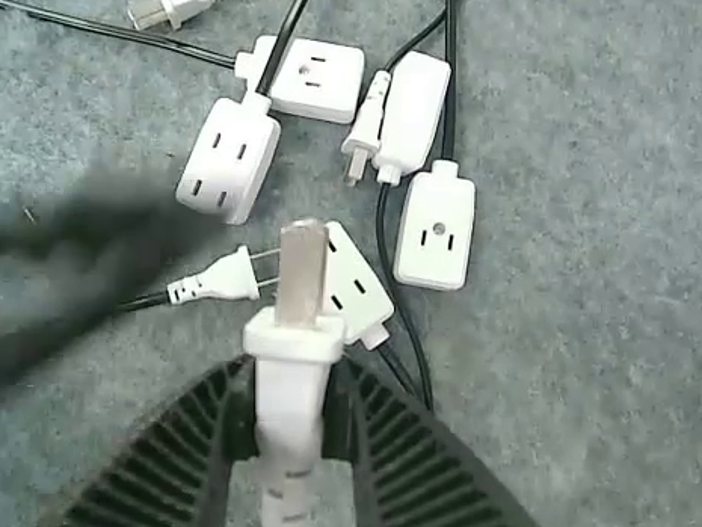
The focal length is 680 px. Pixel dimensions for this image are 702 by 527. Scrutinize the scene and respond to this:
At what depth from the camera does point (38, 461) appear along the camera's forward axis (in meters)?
0.29

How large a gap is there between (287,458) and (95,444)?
0.670ft

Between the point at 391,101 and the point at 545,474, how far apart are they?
7.06 inches

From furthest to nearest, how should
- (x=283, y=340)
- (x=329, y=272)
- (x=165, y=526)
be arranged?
(x=329, y=272) → (x=283, y=340) → (x=165, y=526)

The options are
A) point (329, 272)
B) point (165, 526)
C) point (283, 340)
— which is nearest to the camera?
point (165, 526)

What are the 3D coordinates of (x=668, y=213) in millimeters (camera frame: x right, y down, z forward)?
(148, -23, 321)

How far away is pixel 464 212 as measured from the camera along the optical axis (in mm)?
301

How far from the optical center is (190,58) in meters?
0.32

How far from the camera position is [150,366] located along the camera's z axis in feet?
0.98

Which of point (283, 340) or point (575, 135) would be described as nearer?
point (283, 340)

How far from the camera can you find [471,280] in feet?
1.03

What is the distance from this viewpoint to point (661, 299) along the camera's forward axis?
316 millimetres

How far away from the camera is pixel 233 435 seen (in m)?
0.12

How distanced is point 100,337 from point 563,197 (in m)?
0.22

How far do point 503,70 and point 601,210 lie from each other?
81 mm

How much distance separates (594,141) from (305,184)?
0.14m

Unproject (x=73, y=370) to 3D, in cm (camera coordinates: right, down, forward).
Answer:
(-12.2, 4.7, 29.8)

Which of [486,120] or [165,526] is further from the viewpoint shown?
[486,120]

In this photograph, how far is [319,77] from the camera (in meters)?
0.30

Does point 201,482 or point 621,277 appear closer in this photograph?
point 201,482

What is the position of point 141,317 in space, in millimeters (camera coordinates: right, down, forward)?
(-93, 24, 302)

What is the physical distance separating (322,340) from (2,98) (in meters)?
0.26

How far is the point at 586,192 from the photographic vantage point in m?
0.32
